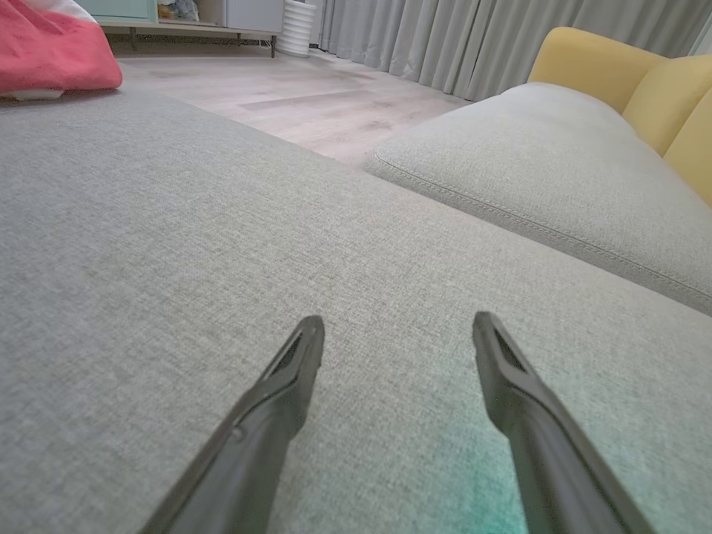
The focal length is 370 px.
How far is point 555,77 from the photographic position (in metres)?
2.224

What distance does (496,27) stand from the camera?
2975mm

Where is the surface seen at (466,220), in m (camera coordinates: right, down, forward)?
(0.078, -0.033, 0.254)

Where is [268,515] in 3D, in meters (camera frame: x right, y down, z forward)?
(-0.017, 0.047, 0.066)

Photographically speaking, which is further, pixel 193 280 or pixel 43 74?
pixel 43 74

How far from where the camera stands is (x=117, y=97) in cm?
30.4

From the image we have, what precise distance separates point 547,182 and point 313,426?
17.25 inches

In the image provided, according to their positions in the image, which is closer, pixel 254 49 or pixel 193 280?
pixel 193 280

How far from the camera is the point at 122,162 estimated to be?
0.667 ft

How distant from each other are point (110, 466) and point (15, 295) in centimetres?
7.0

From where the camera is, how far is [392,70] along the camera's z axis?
3.487 m

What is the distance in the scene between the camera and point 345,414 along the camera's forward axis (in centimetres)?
9.9

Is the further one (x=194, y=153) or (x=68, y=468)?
(x=194, y=153)

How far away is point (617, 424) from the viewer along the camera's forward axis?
110 millimetres

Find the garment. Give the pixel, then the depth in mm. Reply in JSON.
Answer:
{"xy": [7, 51], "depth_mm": 241}

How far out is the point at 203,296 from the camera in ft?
0.424

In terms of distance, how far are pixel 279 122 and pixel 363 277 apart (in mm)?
1623

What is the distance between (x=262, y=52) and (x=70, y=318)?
3.271 meters
